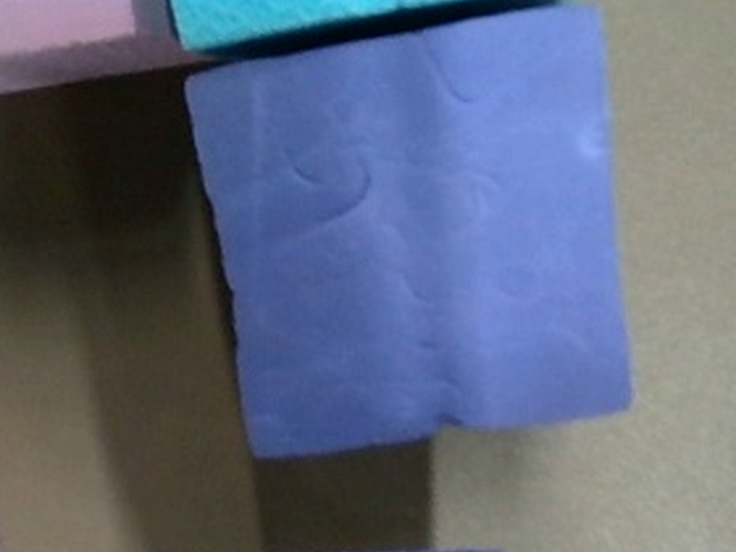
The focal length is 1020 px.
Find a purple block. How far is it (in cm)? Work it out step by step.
Pixel: (411, 187)
Edge pixels: (390, 38), (454, 422)
Apparent size = √((454 - 390)² + (422 - 38)²) = 389 px
True size ≈ 5.6 cm
Depth = focal length · true size / apparent size = 1020 · 5.6 / 389 = 14.7 cm
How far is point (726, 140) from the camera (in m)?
0.193
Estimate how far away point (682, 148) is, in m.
0.194
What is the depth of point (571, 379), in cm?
15.3
